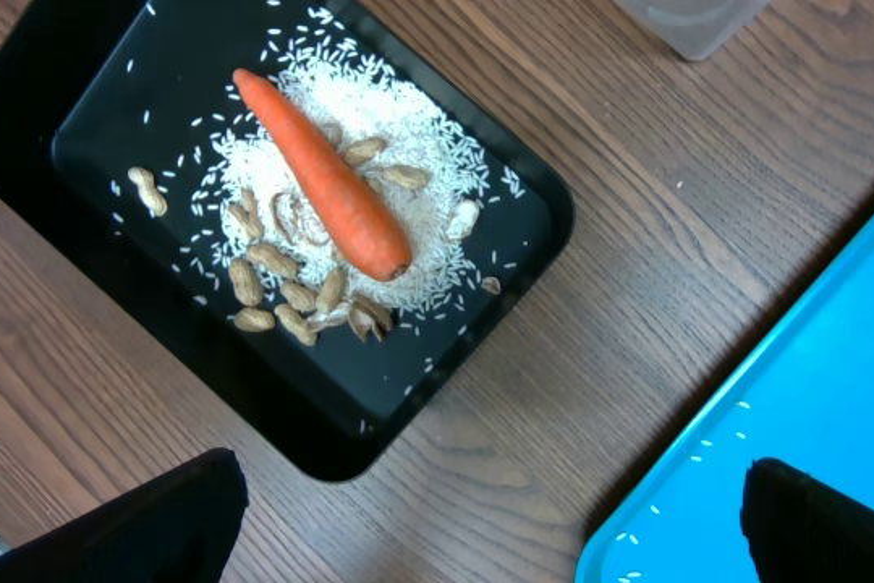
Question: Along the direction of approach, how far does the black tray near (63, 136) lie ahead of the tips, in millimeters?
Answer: 225

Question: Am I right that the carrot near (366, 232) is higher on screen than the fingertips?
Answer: Yes.

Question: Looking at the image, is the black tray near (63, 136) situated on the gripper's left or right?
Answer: left

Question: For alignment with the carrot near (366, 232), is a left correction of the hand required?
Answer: Yes.

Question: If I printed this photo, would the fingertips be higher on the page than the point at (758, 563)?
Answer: Yes.

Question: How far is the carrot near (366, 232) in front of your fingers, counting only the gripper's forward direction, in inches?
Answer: 6.1

